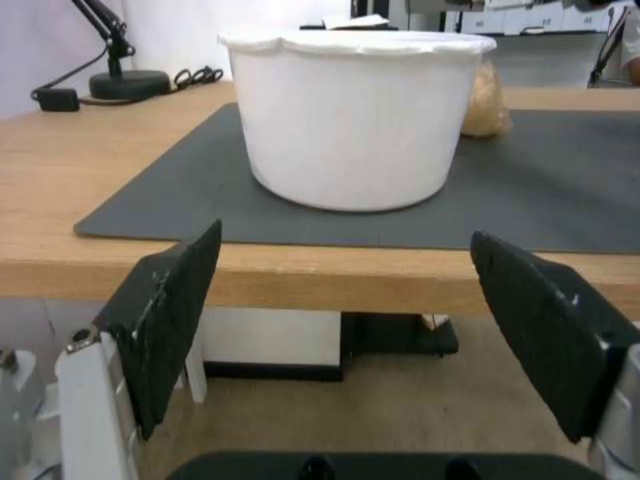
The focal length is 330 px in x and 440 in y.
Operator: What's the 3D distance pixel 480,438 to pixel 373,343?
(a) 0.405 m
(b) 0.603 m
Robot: a
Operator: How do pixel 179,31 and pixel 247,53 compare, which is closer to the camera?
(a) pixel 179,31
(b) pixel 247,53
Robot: b
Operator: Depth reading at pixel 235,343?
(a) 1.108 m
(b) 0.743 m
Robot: a
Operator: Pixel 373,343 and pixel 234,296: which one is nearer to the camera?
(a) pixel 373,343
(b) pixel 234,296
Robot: b
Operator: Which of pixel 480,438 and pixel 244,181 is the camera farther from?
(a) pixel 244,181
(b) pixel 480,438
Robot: b
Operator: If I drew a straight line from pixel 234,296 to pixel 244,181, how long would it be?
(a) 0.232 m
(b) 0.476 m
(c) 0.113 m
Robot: c
